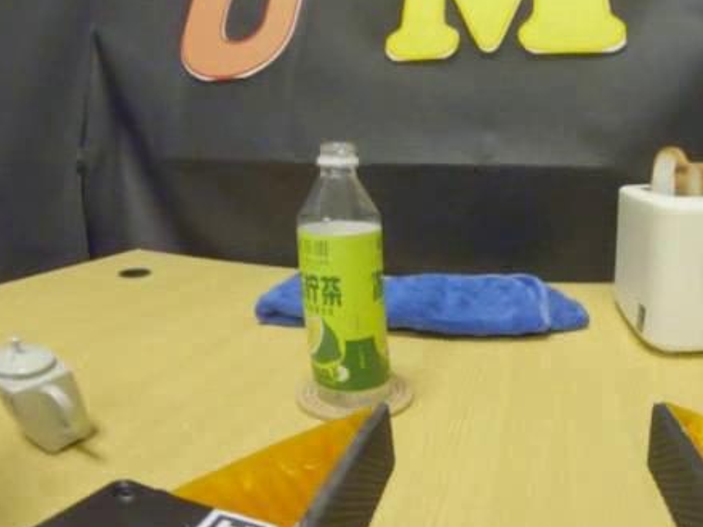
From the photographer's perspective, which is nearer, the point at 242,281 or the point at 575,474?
the point at 575,474

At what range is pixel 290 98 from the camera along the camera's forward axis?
0.780 m

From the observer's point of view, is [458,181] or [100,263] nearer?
[458,181]

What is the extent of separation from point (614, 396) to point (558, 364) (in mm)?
81

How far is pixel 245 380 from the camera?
443 millimetres

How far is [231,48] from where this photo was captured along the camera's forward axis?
32.87 inches

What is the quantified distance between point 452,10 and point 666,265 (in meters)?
0.504

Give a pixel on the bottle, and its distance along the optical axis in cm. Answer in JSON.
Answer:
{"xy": [343, 297], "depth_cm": 36.4}

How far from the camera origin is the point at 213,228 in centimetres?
91.7

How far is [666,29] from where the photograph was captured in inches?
19.44

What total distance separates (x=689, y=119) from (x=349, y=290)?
0.494m

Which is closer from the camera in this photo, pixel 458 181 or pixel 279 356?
pixel 279 356

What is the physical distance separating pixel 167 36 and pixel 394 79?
56.0 cm

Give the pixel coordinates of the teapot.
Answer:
(37,393)

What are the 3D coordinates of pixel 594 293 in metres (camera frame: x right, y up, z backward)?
(0.314, -0.052, -0.617)

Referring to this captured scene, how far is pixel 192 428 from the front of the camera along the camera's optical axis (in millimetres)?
358

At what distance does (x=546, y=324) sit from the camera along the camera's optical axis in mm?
508

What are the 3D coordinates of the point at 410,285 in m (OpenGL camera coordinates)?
(0.072, -0.031, -0.628)

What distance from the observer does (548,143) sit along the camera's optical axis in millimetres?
606

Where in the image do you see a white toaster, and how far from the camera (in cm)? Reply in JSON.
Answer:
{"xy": [694, 265], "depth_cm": 36.5}

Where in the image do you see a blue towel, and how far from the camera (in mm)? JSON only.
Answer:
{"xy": [429, 305], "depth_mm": 576}
